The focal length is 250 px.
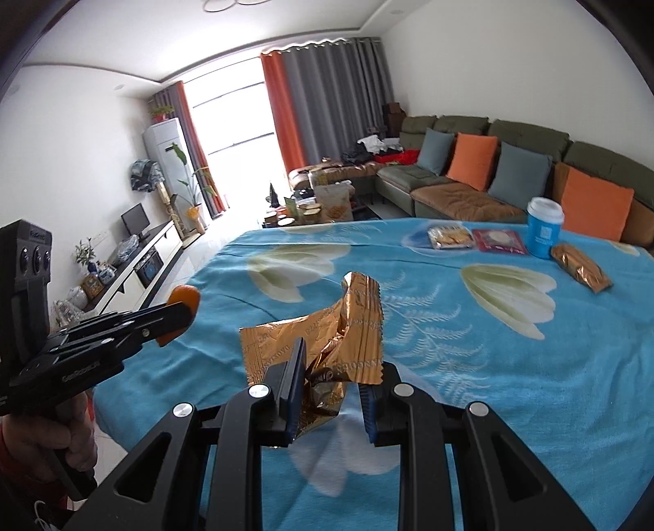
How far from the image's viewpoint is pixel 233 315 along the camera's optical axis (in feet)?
0.95

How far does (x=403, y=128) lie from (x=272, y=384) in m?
3.28

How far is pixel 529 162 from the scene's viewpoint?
960 mm

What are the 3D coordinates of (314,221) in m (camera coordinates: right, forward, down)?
(-0.063, 1.059, -0.270)

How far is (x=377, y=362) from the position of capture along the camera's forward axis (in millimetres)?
87

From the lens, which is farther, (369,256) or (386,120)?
(386,120)

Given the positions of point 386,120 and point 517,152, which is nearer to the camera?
point 517,152

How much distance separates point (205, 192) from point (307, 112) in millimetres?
1880

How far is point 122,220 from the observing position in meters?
1.96

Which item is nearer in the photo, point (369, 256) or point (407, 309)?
point (407, 309)

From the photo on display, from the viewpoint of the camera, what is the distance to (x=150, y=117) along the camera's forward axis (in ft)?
7.82

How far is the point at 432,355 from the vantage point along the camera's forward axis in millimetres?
197

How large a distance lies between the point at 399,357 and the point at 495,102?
91.22 inches

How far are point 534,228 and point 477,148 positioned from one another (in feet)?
5.22

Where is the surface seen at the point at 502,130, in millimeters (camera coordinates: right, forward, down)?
(1234, 1217, -1091)

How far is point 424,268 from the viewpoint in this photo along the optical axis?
297mm

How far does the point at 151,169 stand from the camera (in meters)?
2.28

